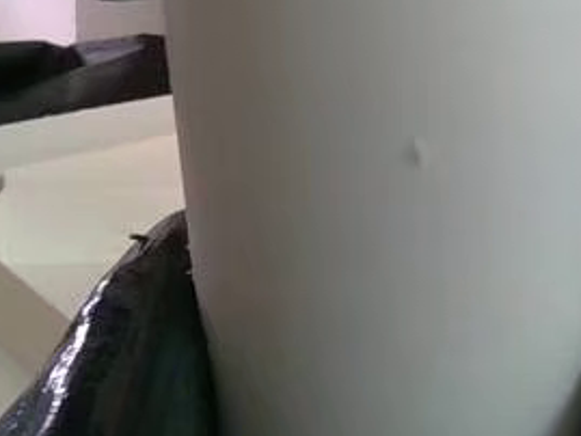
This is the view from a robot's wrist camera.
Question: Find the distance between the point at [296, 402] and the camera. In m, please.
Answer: 0.068 m from the camera.

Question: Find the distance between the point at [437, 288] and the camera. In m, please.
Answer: 0.062 m from the camera.

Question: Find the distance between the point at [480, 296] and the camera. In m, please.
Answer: 0.063 m from the camera.

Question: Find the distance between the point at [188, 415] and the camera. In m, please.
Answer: 0.067 m from the camera.

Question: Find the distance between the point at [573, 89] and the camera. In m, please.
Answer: 0.062 m from the camera.

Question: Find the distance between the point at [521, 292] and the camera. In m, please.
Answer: 0.064 m from the camera.

